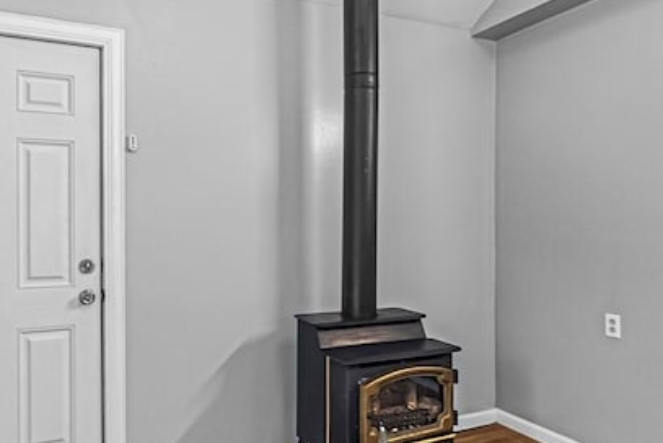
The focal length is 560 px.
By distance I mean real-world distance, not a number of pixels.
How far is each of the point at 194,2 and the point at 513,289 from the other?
2372 mm

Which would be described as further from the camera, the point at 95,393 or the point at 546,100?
the point at 546,100

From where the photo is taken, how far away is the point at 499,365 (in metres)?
3.51

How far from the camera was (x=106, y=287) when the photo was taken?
2.41 m

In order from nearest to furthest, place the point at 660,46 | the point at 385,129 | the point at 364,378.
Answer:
the point at 364,378
the point at 660,46
the point at 385,129

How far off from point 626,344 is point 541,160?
1.08 meters

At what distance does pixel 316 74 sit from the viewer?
9.79 feet

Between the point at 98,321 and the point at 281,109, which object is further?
the point at 281,109

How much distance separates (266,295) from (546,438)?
69.6 inches

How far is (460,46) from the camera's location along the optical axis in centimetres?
348

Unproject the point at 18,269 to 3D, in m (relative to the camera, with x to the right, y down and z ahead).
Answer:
(-1.33, 0.20, 2.28)

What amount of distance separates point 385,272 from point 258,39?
1399 millimetres

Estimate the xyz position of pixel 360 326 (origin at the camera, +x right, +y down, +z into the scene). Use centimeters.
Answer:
(13, 47, 247)

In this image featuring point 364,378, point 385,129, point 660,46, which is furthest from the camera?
point 385,129

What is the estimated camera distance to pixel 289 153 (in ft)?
9.50

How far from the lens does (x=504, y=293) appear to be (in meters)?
3.50

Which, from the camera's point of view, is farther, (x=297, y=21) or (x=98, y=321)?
(x=297, y=21)

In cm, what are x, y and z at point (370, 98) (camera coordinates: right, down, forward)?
(17, -54, 258)

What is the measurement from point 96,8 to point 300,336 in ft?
5.64

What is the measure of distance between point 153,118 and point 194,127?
7.6 inches

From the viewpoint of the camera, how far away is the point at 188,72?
2.65m

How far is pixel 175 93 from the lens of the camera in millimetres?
2617

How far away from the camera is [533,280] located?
3314mm
